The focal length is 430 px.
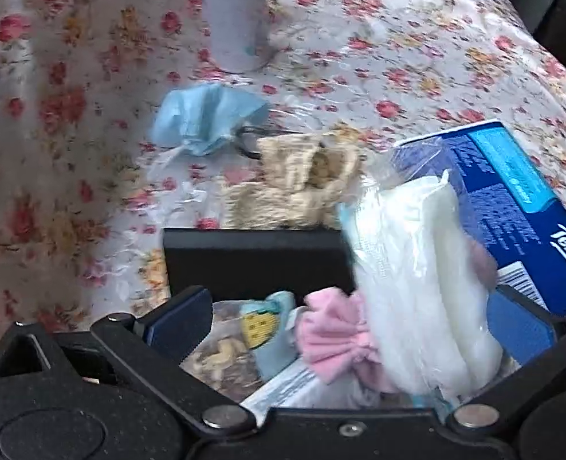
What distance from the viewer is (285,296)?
20.1 centimetres

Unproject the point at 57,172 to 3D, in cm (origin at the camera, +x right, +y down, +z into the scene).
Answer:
(-16.3, -3.7, 27.5)

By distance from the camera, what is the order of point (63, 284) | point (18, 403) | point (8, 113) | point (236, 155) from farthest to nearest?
point (236, 155) → point (63, 284) → point (8, 113) → point (18, 403)

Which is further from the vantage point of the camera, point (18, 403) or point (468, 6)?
point (468, 6)

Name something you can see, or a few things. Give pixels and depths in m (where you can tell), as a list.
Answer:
- small patterned packet (223, 352): 0.203 m
- crumpled blue face mask (205, 120): 0.306 m
- floral tablecloth (34, 74): 0.235 m
- beige woven pouch (292, 183): 0.221 m
- pink bow (334, 338)
- black box (257, 264): 0.228 m

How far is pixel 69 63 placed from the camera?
0.267 meters

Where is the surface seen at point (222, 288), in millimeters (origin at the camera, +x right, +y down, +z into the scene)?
(-34, 32, 235)

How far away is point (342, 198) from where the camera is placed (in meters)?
0.228

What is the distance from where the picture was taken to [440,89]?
37.5 cm

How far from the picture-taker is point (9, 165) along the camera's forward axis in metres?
0.222

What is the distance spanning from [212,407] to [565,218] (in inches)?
9.73

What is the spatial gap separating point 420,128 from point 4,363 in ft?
1.135

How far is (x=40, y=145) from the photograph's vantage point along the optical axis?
248 millimetres

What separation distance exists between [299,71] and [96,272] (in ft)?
0.849

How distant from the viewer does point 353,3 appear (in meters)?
0.460

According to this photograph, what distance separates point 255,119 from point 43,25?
0.592 ft

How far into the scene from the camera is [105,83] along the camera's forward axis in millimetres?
316

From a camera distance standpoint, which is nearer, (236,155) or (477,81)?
(236,155)
